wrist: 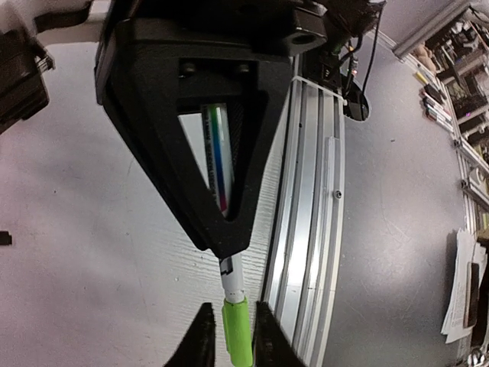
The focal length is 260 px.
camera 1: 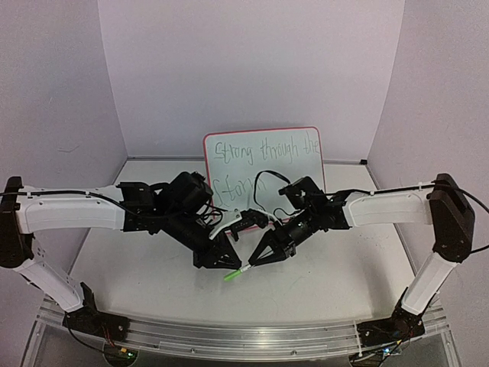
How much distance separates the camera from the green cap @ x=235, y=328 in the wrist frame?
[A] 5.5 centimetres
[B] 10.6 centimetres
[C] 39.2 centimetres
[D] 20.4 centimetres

[B] 10.6 centimetres

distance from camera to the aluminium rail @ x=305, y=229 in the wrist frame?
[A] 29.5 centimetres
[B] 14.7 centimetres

[A] 29.5 centimetres

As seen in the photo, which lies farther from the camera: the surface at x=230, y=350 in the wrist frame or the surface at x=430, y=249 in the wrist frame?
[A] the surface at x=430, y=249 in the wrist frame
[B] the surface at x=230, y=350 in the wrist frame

[A] the surface at x=430, y=249 in the wrist frame

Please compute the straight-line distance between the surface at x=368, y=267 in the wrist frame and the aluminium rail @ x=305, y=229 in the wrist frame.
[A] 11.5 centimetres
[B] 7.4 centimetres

[A] 11.5 centimetres

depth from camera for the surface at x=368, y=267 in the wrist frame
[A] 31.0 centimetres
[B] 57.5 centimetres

[A] 31.0 centimetres

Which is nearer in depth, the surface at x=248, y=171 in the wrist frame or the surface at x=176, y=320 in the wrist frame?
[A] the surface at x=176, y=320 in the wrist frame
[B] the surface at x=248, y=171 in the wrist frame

[B] the surface at x=248, y=171 in the wrist frame

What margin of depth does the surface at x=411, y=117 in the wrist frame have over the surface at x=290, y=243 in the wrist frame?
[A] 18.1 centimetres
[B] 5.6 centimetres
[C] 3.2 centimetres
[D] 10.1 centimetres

[A] 18.1 centimetres

